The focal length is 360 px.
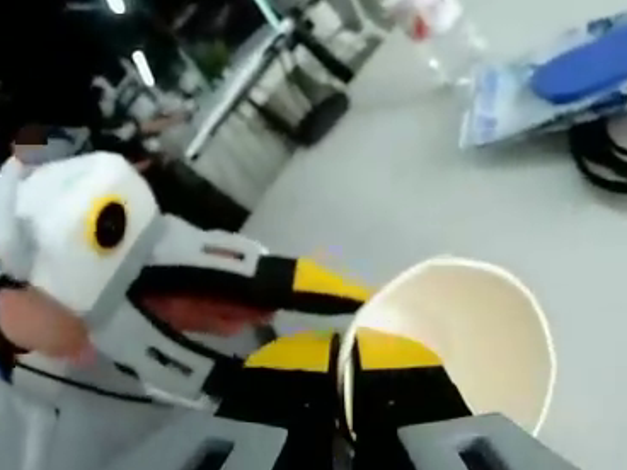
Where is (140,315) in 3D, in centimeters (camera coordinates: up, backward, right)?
(-4.3, -16.3, -8.5)

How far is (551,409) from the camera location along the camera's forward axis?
0.124 m

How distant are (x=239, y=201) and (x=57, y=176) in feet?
5.794

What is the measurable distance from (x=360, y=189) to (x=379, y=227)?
0.225 ft

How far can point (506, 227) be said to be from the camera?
0.649 ft

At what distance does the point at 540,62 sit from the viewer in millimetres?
222

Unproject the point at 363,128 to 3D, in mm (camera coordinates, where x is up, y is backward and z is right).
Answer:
(129, -423, 61)

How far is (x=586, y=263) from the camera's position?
0.144 metres

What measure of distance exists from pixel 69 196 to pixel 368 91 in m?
0.441

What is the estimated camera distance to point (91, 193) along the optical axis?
0.132 meters

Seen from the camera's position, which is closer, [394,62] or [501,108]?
[501,108]

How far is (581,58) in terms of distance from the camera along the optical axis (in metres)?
0.180

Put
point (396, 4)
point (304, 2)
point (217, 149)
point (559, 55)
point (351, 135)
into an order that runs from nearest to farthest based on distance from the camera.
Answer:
point (559, 55)
point (396, 4)
point (351, 135)
point (217, 149)
point (304, 2)

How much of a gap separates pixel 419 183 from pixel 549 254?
0.140 m

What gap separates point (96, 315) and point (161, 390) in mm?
46

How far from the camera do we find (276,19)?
482 millimetres

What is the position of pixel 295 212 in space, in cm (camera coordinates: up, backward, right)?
(2.8, -44.2, -2.2)

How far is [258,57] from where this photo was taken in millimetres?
485

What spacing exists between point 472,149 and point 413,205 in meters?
0.065

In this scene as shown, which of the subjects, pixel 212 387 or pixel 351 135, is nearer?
pixel 212 387

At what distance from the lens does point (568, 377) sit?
0.125 m

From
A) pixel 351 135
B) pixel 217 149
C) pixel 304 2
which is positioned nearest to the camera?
pixel 351 135

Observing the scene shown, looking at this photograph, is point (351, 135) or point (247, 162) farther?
point (247, 162)
